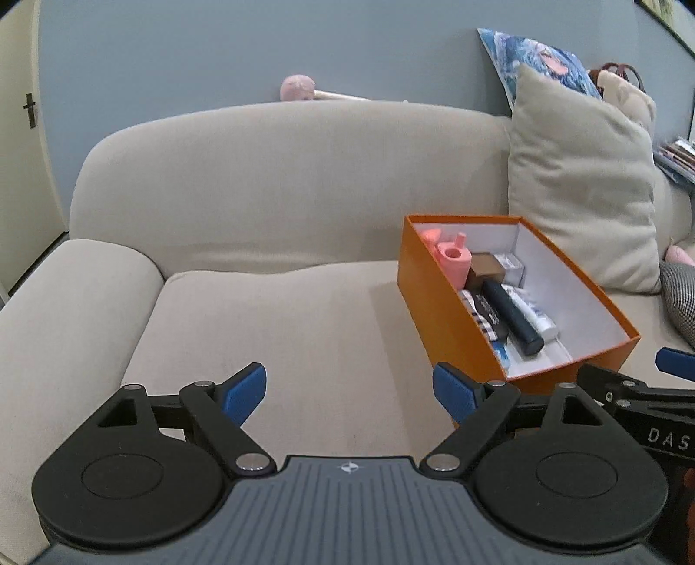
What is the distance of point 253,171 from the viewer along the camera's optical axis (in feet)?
1.634

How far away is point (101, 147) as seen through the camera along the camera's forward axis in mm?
462

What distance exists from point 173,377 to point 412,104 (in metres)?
0.587

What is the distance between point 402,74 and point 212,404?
74.0 centimetres

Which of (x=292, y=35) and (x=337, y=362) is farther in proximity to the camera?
(x=292, y=35)

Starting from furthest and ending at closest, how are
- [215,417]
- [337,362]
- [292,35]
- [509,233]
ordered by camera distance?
1. [292,35]
2. [509,233]
3. [337,362]
4. [215,417]

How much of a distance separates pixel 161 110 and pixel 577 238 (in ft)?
2.979

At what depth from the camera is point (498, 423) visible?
0.232ft

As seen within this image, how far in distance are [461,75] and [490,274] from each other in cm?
50.4

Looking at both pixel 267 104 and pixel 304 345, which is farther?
pixel 267 104

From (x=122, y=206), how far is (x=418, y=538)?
26.14 inches

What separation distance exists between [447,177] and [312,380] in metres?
0.406

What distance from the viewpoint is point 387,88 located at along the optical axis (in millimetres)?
620

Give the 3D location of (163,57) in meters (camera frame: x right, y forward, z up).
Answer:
(-0.437, 0.504, 0.525)

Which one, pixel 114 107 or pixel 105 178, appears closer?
pixel 105 178

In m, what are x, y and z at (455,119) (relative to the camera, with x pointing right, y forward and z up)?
(0.186, 0.523, 0.308)

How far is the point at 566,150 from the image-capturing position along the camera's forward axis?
1.429 ft

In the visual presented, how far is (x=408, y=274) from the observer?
0.434 metres

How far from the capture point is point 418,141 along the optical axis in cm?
51.5

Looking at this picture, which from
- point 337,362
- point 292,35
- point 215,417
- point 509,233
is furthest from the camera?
point 292,35

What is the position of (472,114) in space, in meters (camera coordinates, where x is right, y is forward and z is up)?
(0.231, 0.541, 0.337)

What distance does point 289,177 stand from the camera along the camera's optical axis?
0.507 m

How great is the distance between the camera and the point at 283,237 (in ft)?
1.762
